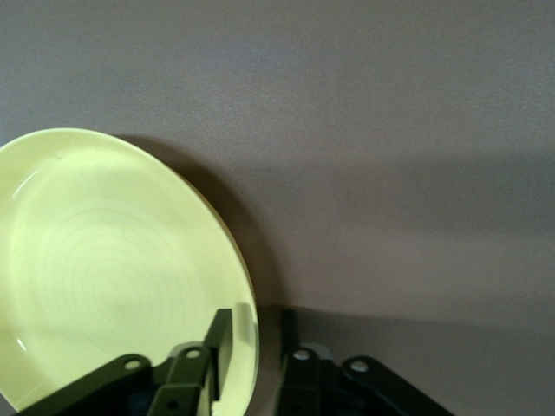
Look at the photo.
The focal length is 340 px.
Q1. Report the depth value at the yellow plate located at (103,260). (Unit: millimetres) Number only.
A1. 174

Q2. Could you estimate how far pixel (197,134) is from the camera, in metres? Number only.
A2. 0.154

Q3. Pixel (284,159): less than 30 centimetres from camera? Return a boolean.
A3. True

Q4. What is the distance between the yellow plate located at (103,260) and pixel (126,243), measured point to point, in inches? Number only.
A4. 0.7

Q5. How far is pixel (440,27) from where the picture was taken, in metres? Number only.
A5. 0.120

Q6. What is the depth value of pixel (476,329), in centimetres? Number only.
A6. 13.7

